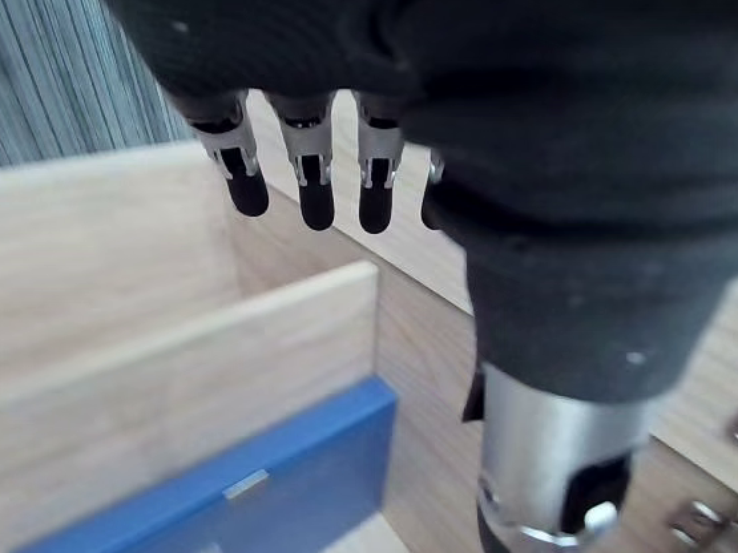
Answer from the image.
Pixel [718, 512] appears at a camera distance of 18.4 cm.
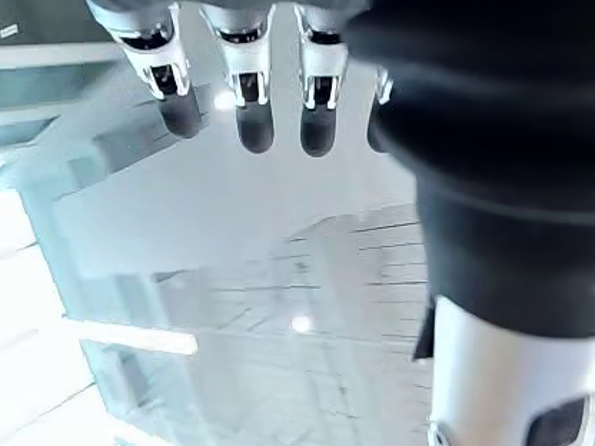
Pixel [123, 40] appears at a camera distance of 11.1 cm.
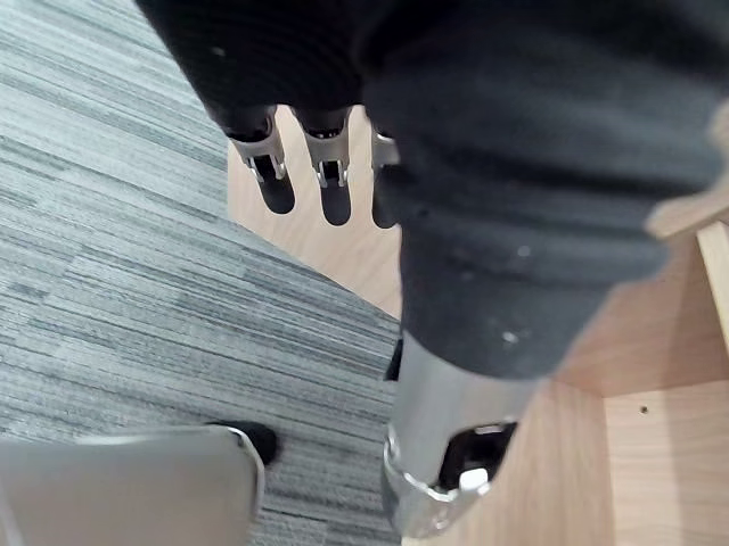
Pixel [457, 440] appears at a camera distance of 6.2 cm.
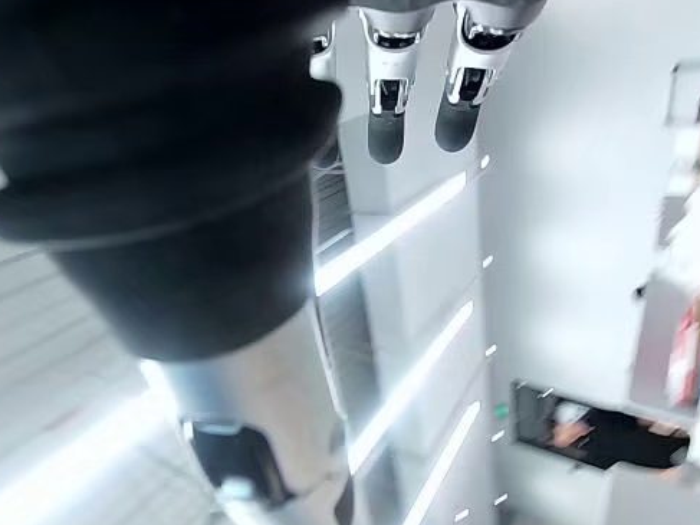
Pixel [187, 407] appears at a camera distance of 7.2 cm.
